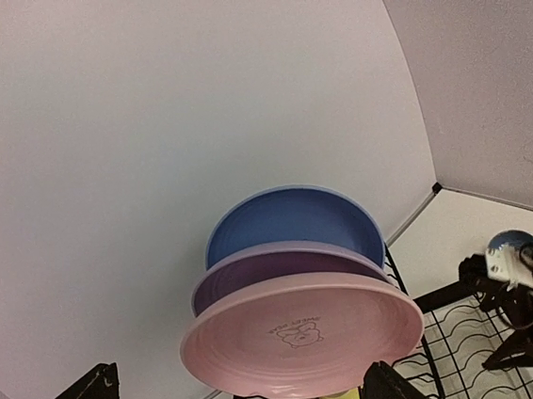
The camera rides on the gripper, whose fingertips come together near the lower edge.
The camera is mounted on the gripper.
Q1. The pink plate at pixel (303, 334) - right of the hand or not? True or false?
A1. True.

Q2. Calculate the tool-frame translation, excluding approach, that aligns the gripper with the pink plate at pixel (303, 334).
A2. Right 51 millimetres, then down 104 millimetres.

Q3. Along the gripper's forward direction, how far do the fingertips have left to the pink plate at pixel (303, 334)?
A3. 123 millimetres.

